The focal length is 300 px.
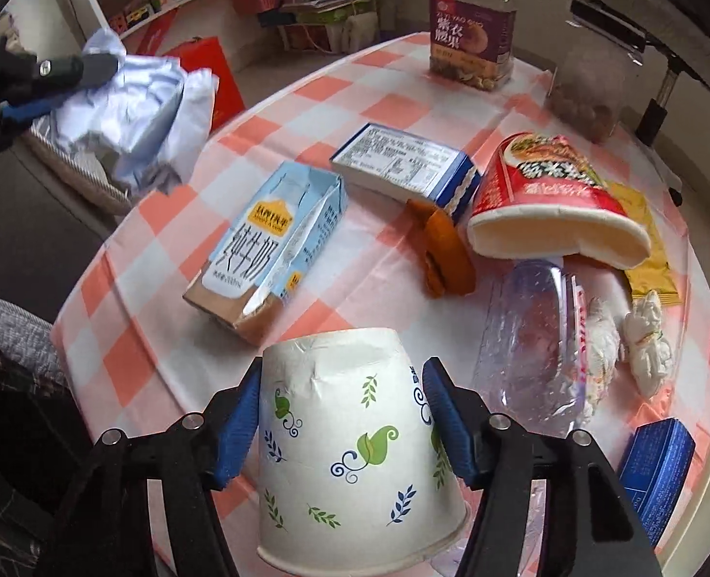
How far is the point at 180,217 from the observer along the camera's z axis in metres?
0.235

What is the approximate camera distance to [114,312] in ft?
0.659

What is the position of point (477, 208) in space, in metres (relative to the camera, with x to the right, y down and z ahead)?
(0.062, -0.041, 0.139)

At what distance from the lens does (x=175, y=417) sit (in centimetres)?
16.0

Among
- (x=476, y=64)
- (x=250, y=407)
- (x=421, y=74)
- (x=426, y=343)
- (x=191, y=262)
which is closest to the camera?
(x=250, y=407)

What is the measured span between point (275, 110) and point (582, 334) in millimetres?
351

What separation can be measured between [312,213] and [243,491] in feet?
0.583

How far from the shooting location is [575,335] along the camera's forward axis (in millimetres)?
107

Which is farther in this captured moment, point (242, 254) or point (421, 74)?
point (421, 74)

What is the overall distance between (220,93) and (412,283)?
0.879 metres

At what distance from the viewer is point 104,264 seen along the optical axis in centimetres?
22.7

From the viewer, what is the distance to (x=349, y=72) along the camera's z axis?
31.5 cm

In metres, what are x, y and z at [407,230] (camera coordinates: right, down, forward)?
(0.036, -0.040, 0.200)

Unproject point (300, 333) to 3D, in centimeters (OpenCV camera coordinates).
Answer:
(-3.3, 2.7, 17.7)

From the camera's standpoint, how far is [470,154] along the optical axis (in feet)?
0.734

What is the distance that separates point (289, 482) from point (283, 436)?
1.5cm

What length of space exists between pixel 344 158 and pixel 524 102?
24.0cm

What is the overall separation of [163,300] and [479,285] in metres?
0.231

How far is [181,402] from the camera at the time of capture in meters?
0.164

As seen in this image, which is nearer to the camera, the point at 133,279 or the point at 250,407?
the point at 250,407

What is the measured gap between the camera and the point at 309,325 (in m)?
0.179

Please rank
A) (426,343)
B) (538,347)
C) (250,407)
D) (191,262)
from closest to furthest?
1. (250,407)
2. (538,347)
3. (426,343)
4. (191,262)

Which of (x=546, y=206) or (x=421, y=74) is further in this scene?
(x=421, y=74)
